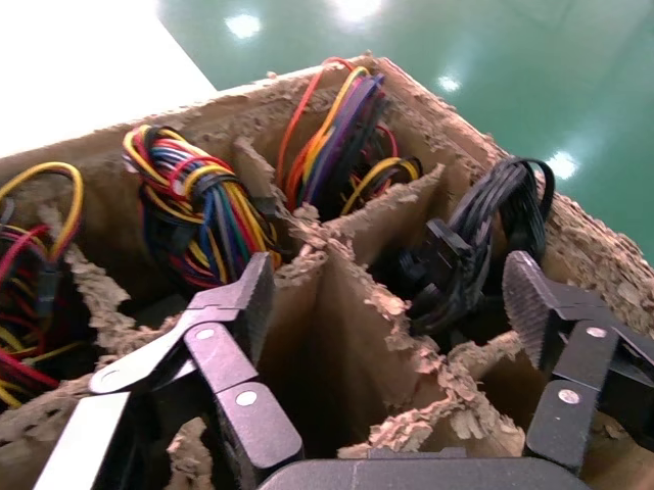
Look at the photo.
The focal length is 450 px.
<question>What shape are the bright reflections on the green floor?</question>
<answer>Roundish spots</answer>
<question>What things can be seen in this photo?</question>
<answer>Cable bundles, a divided cardboard box, a gripper, a green floor</answer>
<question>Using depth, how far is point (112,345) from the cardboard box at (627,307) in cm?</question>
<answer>They're about 22.7 cm apart.</answer>
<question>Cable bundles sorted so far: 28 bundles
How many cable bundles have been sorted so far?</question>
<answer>28 bundles</answer>
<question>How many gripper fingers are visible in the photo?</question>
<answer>Two</answer>
